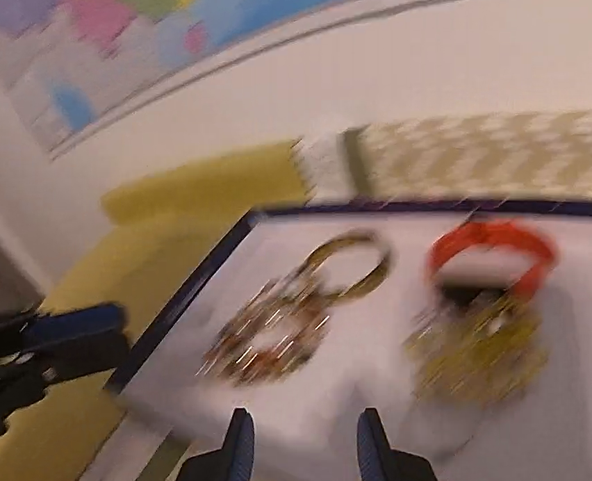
Of the spot at [49, 80] and the spot at [579, 395], is the latter farther from the camera?

no

is the spot at [11, 275] further away than 200 centimeters from cam

no

Can you see whether the spot at [386, 174] or the spot at [291, 435] is farther from the camera?

the spot at [386, 174]

Which is closer to the camera if you compare the spot at [123, 221] and the spot at [67, 262]?

the spot at [123, 221]

I'm wondering how far the spot at [49, 80] is from the spot at [67, 262].

69.9 centimeters

